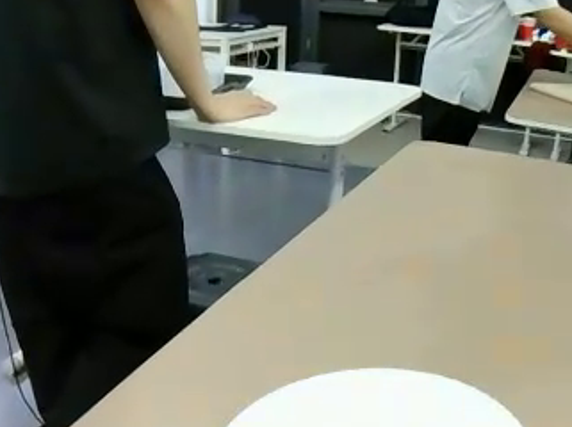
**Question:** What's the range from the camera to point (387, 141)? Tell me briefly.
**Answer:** Around 437 cm.

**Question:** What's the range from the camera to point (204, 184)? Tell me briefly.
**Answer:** Around 369 cm.

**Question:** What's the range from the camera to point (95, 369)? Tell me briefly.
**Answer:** Around 118 cm.

